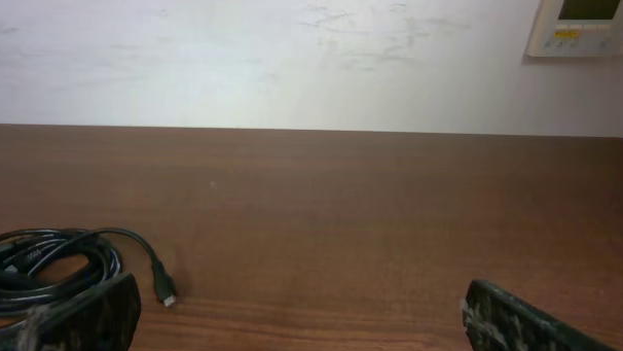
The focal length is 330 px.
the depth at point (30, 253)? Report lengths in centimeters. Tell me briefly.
Seen from the camera, point (30, 253) lies at a depth of 30.6 cm.
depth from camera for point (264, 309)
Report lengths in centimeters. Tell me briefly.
The camera is separated from point (264, 309) by 28.9 cm.
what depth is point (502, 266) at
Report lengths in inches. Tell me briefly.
Point (502, 266) has a depth from the camera of 13.3 in.
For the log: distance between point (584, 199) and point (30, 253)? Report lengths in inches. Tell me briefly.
From point (584, 199) to point (30, 253) it is 25.4 in.
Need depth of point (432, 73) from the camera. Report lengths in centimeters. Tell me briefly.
The estimated depth of point (432, 73) from the camera is 57.0 cm.
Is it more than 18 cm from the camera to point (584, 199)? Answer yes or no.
yes
